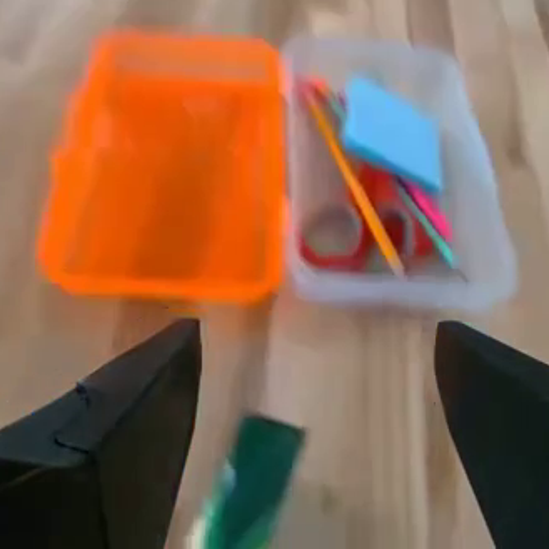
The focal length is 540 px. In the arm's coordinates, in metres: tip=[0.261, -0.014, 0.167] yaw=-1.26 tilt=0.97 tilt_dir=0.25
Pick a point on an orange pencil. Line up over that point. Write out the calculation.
Orange pencil: at (372, 222)
Where the gripper would land: (280, 480)
Gap right in the image ≈ 0.059 m
Gap up in the image ≈ 0.158 m
Image right, in the arm's axes = (cos(yaw), sin(yaw)) = (cos(-1.26), sin(-1.26)) = (0.306, -0.952)
Image up, in the arm's axes = (-sin(yaw), cos(yaw)) = (0.952, 0.306)
Move = gap right × image right + gap up × image up = 0.059 × (0.306, -0.952) + 0.158 × (0.952, 0.306) = (0.168, -0.008) m
Goal = tip + move = (0.261, -0.014) + (0.168, -0.008) = (0.429, -0.022) m
Length of the move = √(0.168² + (-0.008)²) = 0.168 m
Lined up already (within 0.02 m)? 0.168 ≥ 0.02, so no
